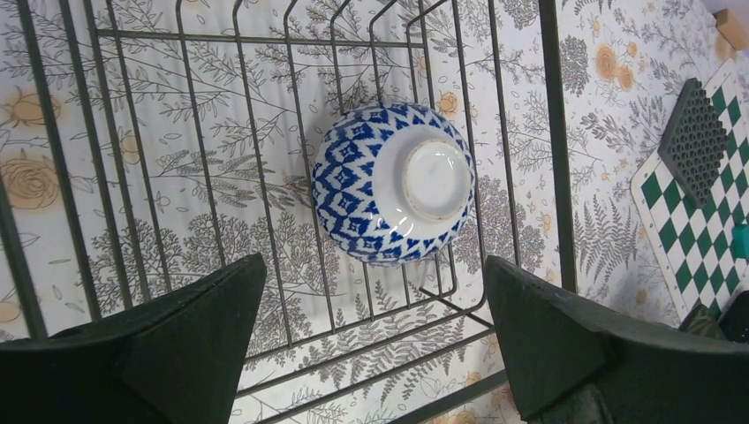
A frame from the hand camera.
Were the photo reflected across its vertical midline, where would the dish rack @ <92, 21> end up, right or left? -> right
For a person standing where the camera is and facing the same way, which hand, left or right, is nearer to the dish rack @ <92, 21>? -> left
